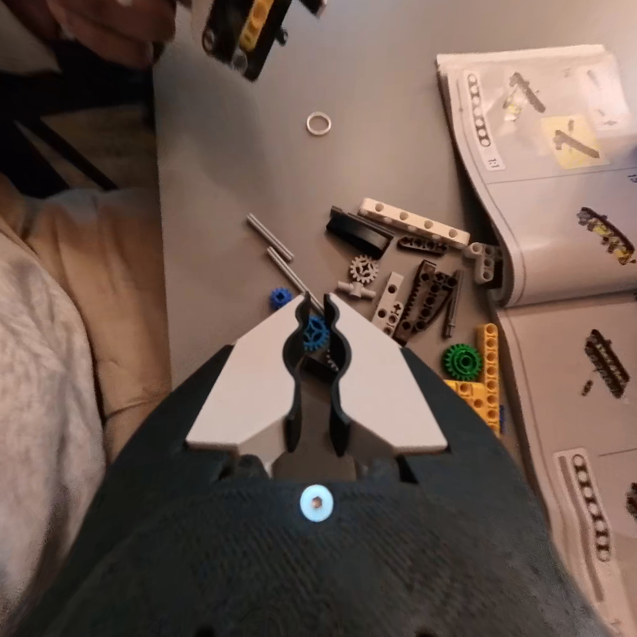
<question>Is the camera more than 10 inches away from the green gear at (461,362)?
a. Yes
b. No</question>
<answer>b. No</answer>
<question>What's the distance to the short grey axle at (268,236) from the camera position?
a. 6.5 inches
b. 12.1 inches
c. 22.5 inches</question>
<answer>a. 6.5 inches</answer>
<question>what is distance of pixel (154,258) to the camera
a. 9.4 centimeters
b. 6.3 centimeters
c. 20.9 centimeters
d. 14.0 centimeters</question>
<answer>c. 20.9 centimeters</answer>
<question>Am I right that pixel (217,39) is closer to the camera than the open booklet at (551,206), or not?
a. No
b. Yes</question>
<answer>b. Yes</answer>
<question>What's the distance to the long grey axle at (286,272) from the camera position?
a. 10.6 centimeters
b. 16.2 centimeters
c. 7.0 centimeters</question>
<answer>b. 16.2 centimeters</answer>
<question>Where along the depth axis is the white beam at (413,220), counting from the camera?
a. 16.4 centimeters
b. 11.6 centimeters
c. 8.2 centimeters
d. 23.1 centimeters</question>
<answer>a. 16.4 centimeters</answer>
